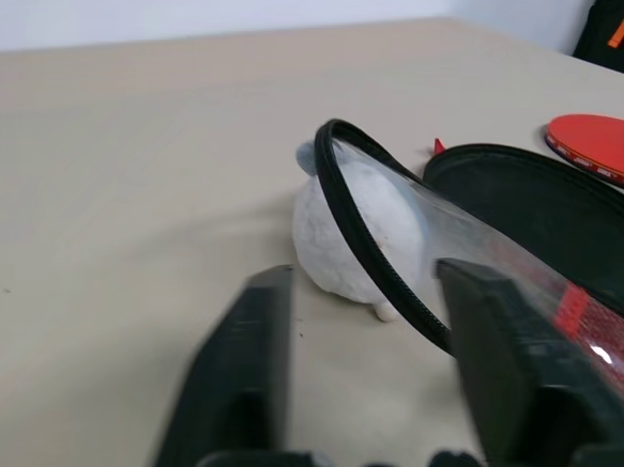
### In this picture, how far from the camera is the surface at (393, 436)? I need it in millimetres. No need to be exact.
173 mm

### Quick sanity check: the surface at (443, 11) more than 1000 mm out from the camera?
no

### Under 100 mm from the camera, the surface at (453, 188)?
no

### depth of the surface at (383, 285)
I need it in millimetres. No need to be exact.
121 mm

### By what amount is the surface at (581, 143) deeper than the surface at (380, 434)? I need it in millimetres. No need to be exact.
204 mm

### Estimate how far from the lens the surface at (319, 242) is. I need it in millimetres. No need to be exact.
188 mm

